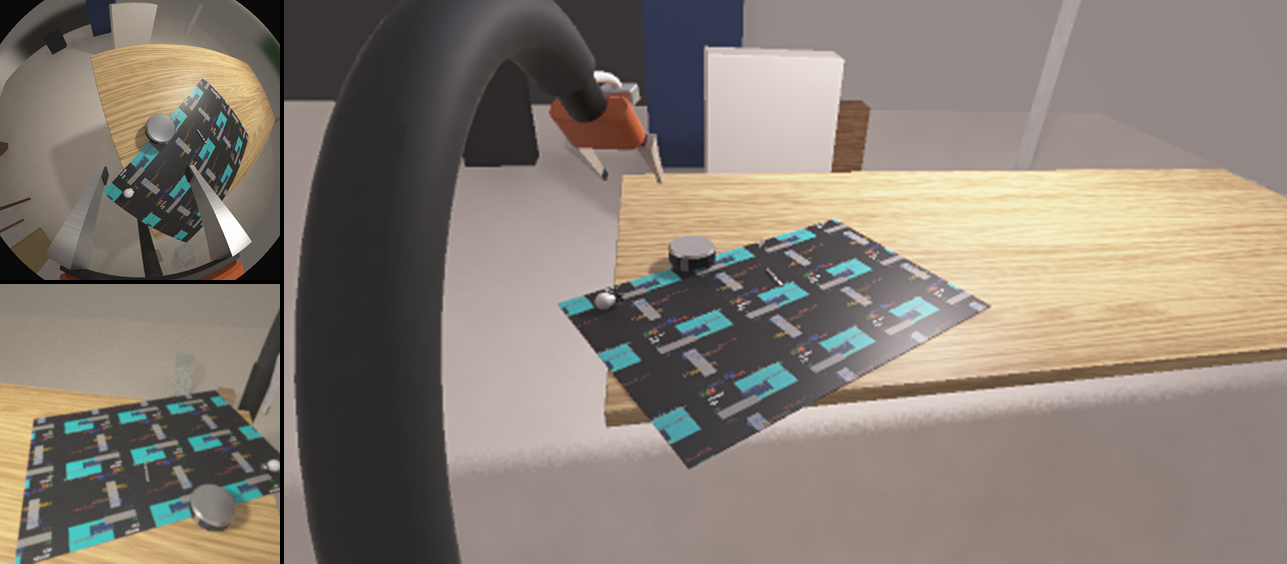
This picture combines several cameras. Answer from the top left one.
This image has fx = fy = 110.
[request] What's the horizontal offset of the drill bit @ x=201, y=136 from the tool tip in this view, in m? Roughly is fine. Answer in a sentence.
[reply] The side-to-side move that centers the gripper on the drill bit @ x=201, y=136 is 0.20m right.
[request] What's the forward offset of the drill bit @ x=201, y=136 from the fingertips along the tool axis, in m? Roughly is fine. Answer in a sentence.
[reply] The forward distance from the fingertips along the approach axis to the drill bit @ x=201, y=136 is 0.21m.
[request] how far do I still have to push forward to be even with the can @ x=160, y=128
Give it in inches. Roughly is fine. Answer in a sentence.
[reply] Projected onto the approach axis, the distance from the fingertips to the can @ x=160, y=128 comes to 7in.
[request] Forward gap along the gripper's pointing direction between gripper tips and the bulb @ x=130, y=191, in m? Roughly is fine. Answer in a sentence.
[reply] Along the tool axis, the bulb @ x=130, y=191 sits beyond the tool tip by 0.08m.
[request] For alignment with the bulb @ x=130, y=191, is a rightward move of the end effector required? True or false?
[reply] False.
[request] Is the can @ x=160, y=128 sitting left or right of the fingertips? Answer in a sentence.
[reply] The side of the gripper that the can @ x=160, y=128 is on is the right.
